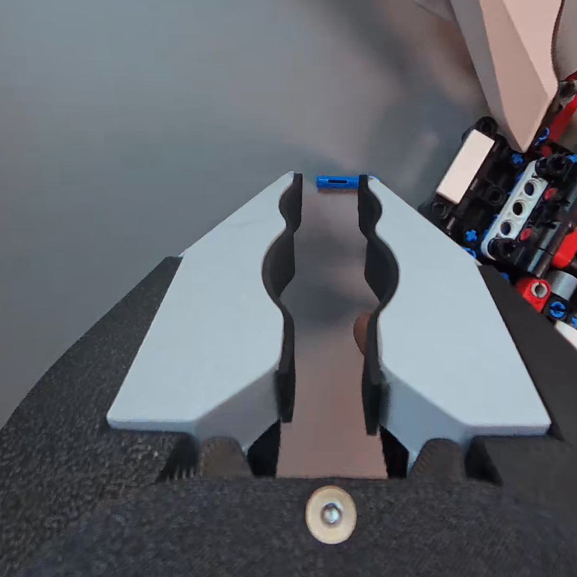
depth of the spot at pixel (x=148, y=184)
Answer: Approximately 15.9 centimeters.
What depth would a depth sensor at the camera report for the blue pin at (x=336, y=182)?
Answer: Approximately 15.1 centimeters.
How far into the scene is the spot at pixel (x=323, y=499), counting from the camera?
Answer: Approximately 5.7 centimeters.
What depth does the camera see the spot at pixel (x=209, y=202) at?
Answer: Approximately 15.9 centimeters.
Could you estimate how far the spot at pixel (x=343, y=290) is from the camera?
Answer: Approximately 16.1 centimeters.
Find the depth of the spot at pixel (x=381, y=126).
Answer: Approximately 15.1 centimeters.
Compute the norm of the vector from the blue pin at (x=336, y=182) to the spot at pixel (x=323, y=499).
Answer: Approximately 11.5 centimeters.
distance from camera to the spot at pixel (x=273, y=90)?
Answer: Approximately 15.2 centimeters.
